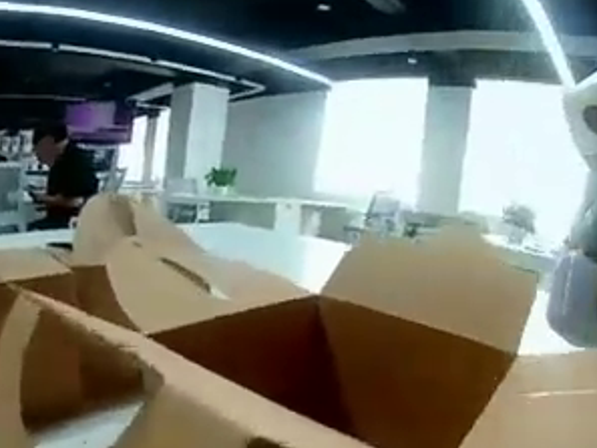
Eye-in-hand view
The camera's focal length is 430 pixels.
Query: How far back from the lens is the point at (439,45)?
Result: 153.7 in
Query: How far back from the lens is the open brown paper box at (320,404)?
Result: 7.6 in
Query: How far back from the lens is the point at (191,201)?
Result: 168.3 in
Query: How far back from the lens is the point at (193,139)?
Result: 219.6 in
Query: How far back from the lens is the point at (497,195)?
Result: 161.7 in
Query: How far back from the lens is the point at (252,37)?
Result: 179.8 in
